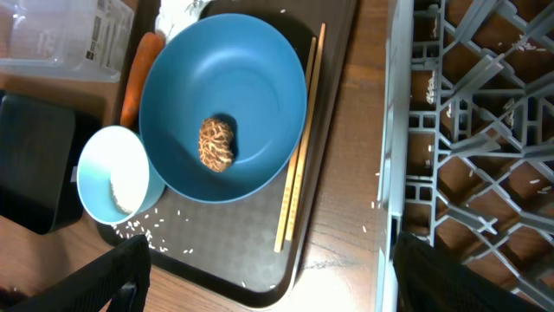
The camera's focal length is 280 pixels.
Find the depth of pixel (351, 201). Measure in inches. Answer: Roughly 11.5 inches.
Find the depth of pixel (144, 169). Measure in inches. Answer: Roughly 14.5 inches.
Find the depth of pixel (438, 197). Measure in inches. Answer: Roughly 9.9 inches.
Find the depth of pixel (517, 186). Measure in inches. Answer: Roughly 9.6 inches.
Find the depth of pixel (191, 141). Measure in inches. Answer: Roughly 14.0 inches.
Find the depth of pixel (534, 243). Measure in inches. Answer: Roughly 9.4 inches.
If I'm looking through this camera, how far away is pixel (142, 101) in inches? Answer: Roughly 13.0 inches.
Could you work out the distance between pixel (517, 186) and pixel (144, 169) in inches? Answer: Roughly 15.9 inches.
